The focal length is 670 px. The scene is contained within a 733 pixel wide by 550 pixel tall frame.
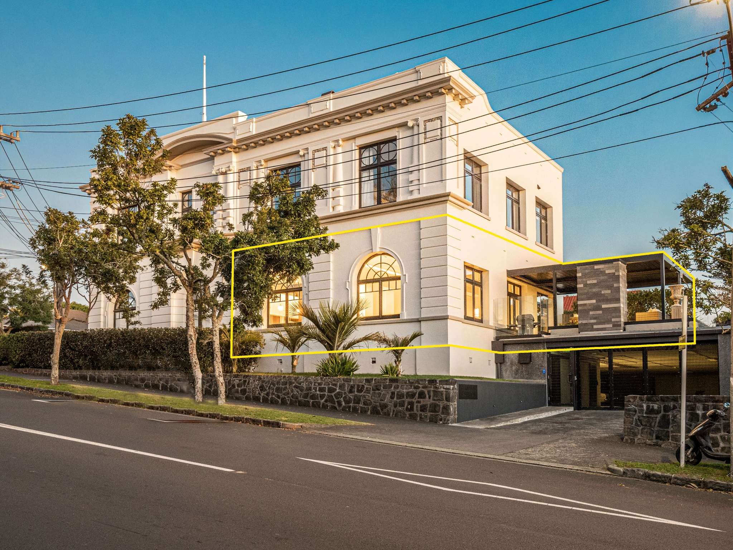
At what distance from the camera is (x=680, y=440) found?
12414 millimetres

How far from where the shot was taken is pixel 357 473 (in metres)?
9.99

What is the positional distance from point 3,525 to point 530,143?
2946 centimetres

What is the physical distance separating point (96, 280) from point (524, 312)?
56.8ft

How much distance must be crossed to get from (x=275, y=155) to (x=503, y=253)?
11.0m

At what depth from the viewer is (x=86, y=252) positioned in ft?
72.1

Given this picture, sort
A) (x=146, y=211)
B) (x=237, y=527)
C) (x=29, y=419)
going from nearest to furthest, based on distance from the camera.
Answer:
1. (x=237, y=527)
2. (x=29, y=419)
3. (x=146, y=211)

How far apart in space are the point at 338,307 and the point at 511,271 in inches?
309

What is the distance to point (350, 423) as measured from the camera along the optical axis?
17.7 meters

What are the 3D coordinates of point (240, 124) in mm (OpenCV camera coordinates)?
(-5918, -7053, 31578)

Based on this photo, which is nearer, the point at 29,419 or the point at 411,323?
the point at 29,419

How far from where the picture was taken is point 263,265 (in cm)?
1914

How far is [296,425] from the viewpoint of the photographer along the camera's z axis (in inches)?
639

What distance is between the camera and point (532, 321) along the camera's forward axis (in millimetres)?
27281

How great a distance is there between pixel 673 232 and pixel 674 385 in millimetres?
5385

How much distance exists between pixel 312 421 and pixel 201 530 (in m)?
10.6

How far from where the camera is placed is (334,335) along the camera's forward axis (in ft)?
73.9

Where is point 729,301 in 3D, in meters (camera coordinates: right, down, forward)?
(12.22, 0.89, 22.64)

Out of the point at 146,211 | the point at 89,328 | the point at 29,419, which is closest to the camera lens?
the point at 29,419

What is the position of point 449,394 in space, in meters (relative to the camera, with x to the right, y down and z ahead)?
(2.32, 3.35, 18.88)

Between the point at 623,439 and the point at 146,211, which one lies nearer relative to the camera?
the point at 623,439

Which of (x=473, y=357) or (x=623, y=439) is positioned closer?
(x=623, y=439)

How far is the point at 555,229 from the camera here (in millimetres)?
34812
